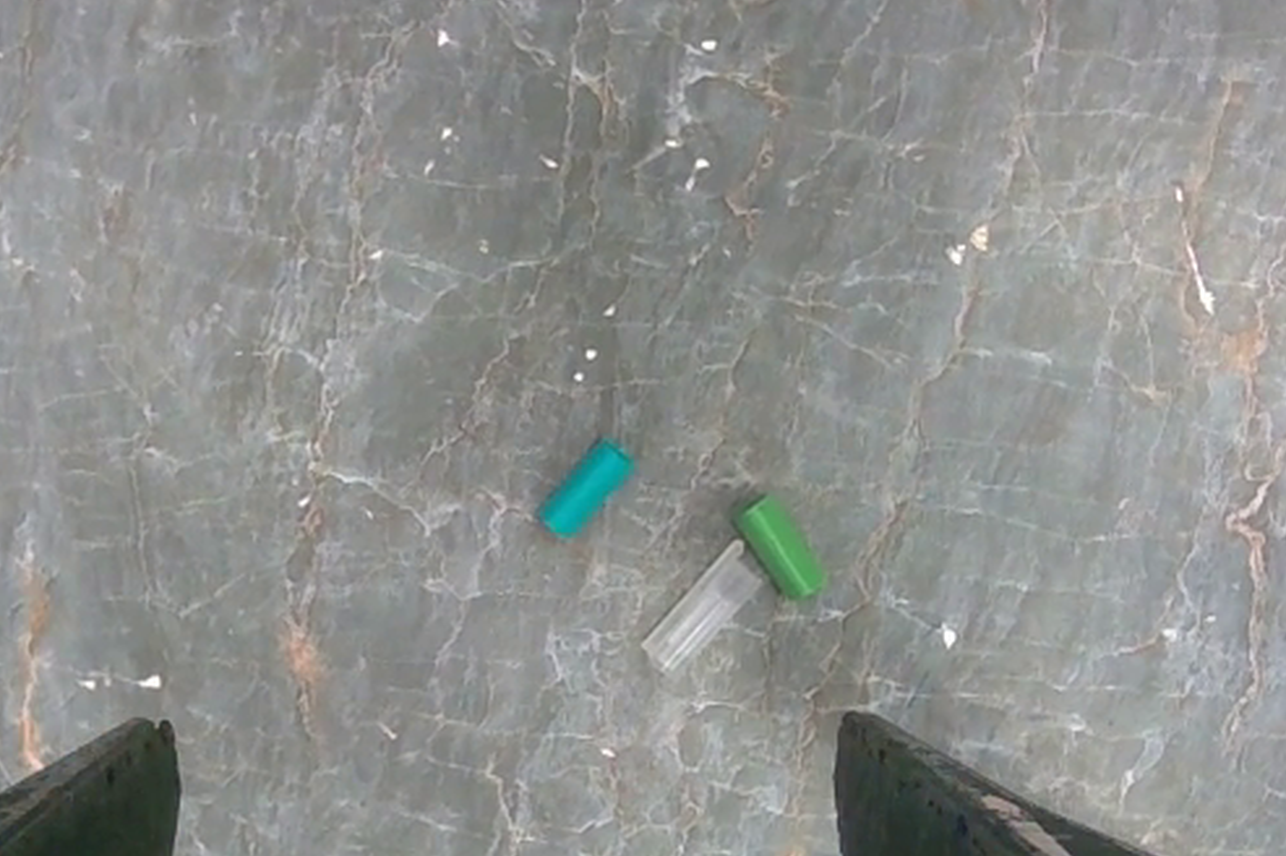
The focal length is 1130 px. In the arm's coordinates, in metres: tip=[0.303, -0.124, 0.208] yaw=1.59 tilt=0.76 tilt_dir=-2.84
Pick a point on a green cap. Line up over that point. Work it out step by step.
Green cap: at (770, 531)
Spot straight below the gripper: (677, 558)
Gap right in the image ≈ 0.027 m
Gap up in the image ≈ 0.009 m
Image right, in the arm's axes = (cos(yaw), sin(yaw)) = (cos(1.59), sin(1.59)) = (-0.019, 1.000)
Image up, in the arm's axes = (-sin(yaw), cos(yaw)) = (-1.000, -0.019)
Move = gap right * image right + gap up * image up = 0.027 * (-0.019, 1.000) + 0.009 * (-1.000, -0.019) = (-0.010, 0.027) m
Target = tip + move = (0.303, -0.124) + (-0.010, 0.027) = (0.293, -0.097) m
Length of the move = sqrt((-0.010)^2 + 0.027^2) = 0.029 m
Lined up to begin with (within 0.02 m)? 0.029 >= 0.02, so no
